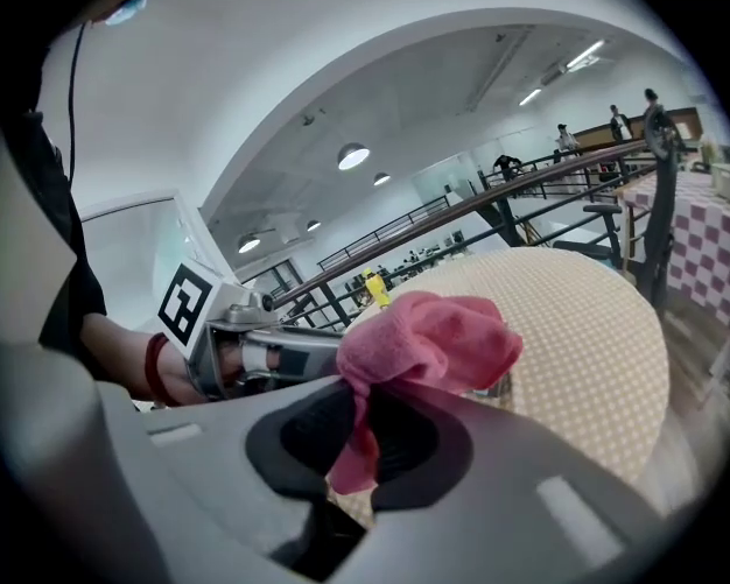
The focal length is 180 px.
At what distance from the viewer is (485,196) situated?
0.910 meters

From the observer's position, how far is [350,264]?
139.9cm

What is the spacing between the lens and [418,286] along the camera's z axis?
2.961ft

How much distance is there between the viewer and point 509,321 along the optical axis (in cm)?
36.9

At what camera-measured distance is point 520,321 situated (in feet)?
1.136

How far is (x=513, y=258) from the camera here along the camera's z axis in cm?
57.9

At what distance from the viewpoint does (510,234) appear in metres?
0.939

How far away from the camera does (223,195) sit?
1.520m
